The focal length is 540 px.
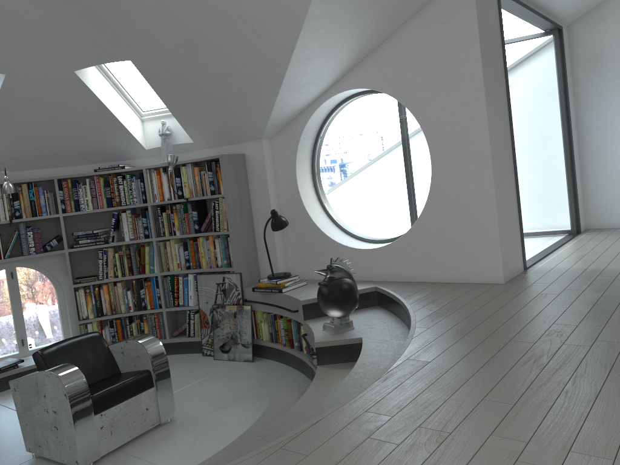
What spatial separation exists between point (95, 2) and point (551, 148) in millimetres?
26119

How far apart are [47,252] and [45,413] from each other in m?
2.46

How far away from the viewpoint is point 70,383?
3445 mm

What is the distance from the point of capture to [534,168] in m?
26.7

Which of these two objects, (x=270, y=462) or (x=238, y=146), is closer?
(x=270, y=462)

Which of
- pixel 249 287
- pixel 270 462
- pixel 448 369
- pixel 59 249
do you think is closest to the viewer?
pixel 270 462

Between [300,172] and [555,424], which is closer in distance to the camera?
[555,424]

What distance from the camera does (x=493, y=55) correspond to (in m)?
4.34

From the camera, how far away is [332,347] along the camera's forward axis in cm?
388

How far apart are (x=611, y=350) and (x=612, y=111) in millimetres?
4613

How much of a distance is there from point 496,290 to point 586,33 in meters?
4.00

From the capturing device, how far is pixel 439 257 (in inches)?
179

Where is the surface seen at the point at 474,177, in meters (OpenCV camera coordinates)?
(1.31, -0.31, 4.27)

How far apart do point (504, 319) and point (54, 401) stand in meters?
2.92

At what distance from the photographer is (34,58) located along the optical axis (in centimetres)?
462

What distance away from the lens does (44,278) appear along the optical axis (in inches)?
1169

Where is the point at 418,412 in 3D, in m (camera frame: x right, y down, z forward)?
(0.44, 0.79, 2.17)

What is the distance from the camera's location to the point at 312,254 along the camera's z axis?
540 centimetres

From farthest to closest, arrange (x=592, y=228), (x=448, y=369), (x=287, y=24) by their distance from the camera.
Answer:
1. (x=592, y=228)
2. (x=287, y=24)
3. (x=448, y=369)

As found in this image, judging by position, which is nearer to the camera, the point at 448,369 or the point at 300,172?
the point at 448,369

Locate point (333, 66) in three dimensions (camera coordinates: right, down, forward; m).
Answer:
(0.21, -1.29, 4.63)

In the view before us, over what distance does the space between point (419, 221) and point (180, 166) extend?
2584 millimetres

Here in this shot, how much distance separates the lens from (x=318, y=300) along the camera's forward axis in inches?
160
